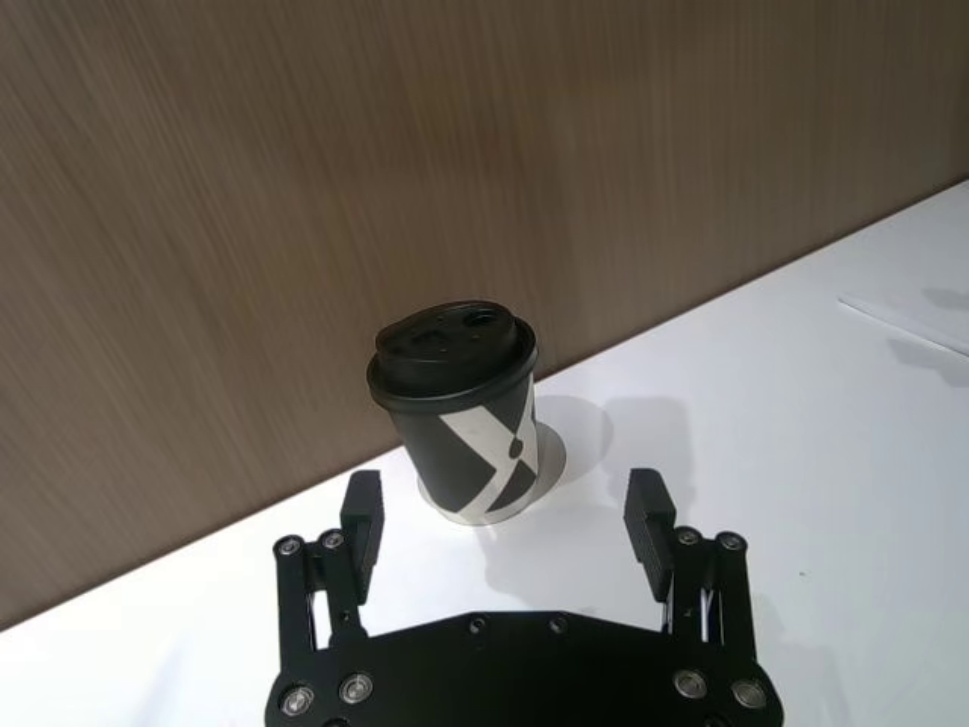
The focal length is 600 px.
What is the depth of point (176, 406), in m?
0.334
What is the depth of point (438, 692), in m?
0.095
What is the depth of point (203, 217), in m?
0.305
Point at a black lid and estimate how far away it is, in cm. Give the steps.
Location: (448, 356)
Edge pixels: (368, 375), (533, 338)
Size in the image = √((533 − 368)² + (375 − 338)²) = 169 px
Actual size ≈ 8.3 cm
Depth = focal length × actual size / size in the image = 600 × 8.3 / 169 = 29.5 cm
